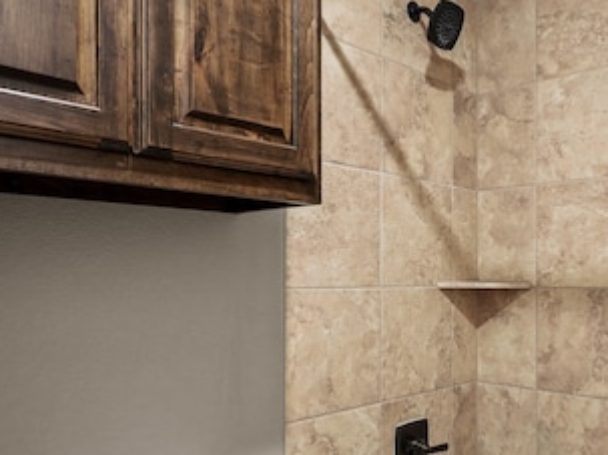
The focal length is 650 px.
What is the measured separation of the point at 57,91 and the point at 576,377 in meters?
1.51

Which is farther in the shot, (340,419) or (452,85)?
(452,85)

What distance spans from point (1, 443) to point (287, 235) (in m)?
0.72

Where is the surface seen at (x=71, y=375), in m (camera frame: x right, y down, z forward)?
(-0.42, 0.28, 1.29)

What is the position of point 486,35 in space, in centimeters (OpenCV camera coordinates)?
(60, -63, 213)

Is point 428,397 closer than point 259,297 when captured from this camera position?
No

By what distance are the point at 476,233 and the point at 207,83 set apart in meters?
1.26

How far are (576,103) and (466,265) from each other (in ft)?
1.98

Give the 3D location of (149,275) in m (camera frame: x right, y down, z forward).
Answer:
(-0.30, 0.10, 1.39)

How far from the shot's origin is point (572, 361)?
1.79 m

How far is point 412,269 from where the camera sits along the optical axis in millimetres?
1879

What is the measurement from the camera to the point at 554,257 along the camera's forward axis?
1.86 metres

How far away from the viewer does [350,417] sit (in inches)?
67.0

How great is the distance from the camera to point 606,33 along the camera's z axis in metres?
1.79

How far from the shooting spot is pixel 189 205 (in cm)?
143

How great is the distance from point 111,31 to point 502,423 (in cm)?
159

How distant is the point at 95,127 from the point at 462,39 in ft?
4.84

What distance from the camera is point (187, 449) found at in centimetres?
142

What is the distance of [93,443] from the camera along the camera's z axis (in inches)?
51.1

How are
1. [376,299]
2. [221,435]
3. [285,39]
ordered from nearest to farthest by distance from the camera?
[285,39]
[221,435]
[376,299]

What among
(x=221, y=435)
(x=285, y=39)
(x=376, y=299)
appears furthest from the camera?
(x=376, y=299)

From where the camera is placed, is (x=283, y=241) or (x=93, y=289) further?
(x=283, y=241)

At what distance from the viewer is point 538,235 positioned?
191 cm
